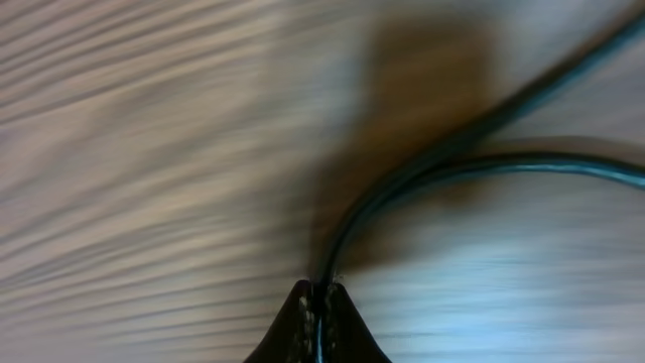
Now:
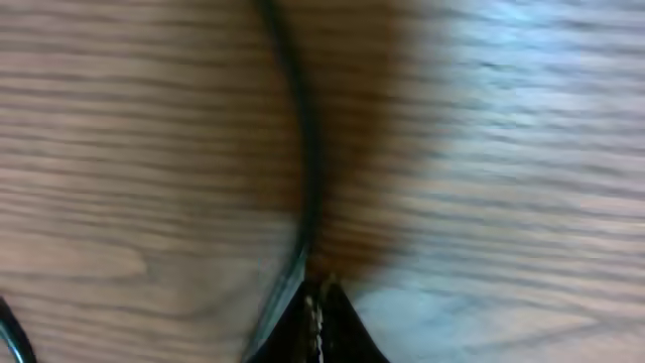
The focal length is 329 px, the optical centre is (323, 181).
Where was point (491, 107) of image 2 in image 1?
out of view
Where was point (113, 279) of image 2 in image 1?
out of view
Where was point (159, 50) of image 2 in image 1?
out of view
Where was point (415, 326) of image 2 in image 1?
out of view
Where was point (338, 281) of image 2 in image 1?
on the gripper
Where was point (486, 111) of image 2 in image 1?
out of view
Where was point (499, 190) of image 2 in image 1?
out of view
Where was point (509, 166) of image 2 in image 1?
out of view
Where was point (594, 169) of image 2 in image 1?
out of view
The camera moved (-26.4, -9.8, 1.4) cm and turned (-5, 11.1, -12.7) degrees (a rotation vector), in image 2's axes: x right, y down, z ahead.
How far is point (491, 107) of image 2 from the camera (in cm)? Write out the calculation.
Same point in image 1: out of view, so can't triangulate
Estimated depth ≈ 7.1 cm
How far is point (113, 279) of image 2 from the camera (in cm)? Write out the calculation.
Same point in image 1: out of view, so can't triangulate
Estimated depth ≈ 11.2 cm
